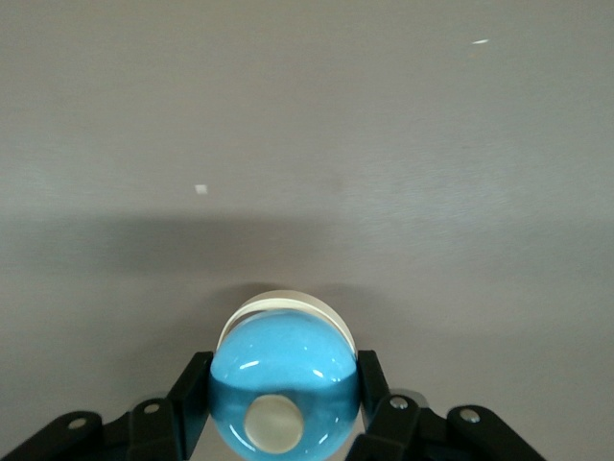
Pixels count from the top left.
The surface at (69,145) lies at roughly 19 cm from the camera.
The segment joining the surface at (132,138) and the cream knob near (274,424) has a length of 16 cm.
Checking the surface at (132,138) against the surface at (286,337), the one with less depth is the surface at (286,337).
From where the picture was taken, the cream knob near (274,424) is about 12 cm away.
The 3D distance between the surface at (183,382) and the surface at (562,15) comes to 25 cm.
From the viewpoint of this photo, the surface at (183,382) is 13 cm away.
